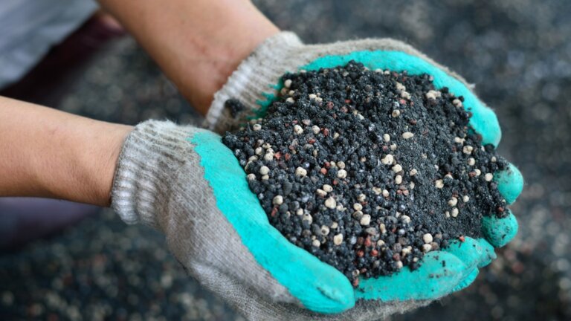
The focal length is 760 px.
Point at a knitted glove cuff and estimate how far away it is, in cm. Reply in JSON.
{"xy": [148, 170], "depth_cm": 49.8}
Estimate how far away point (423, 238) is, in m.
0.485
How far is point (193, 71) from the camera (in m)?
0.611
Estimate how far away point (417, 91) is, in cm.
53.8
